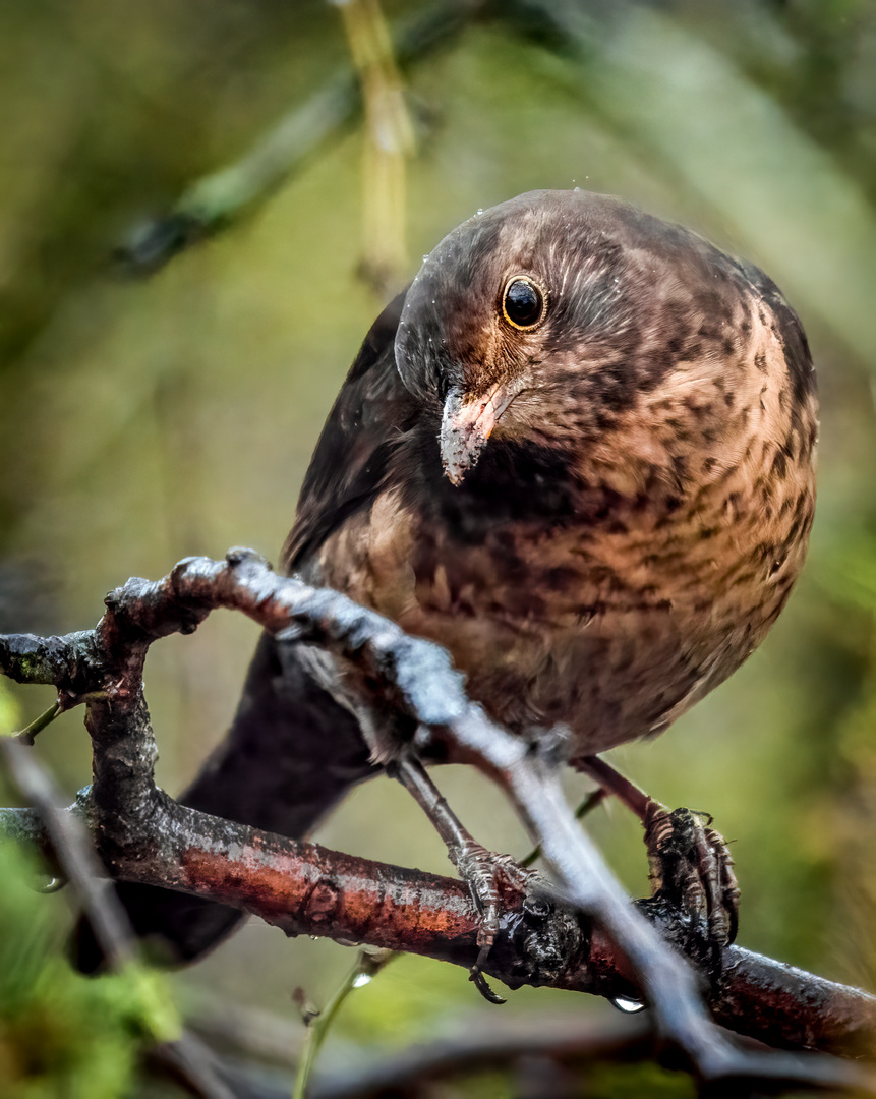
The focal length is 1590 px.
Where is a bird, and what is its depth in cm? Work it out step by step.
Position in the image: (534, 507)
Endpoints: (90, 969), (749, 265)
Size in pixels = sqrt((749 - 90)^2 + (969 - 265)^2) = 964 px
Physical size ≈ 19.0 cm
Depth = focal length * physical size / size in pixels = 1590 * 19.0 / 964 = 31.3 cm
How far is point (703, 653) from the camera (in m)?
0.324
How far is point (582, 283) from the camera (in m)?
0.302
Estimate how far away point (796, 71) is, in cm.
31.2
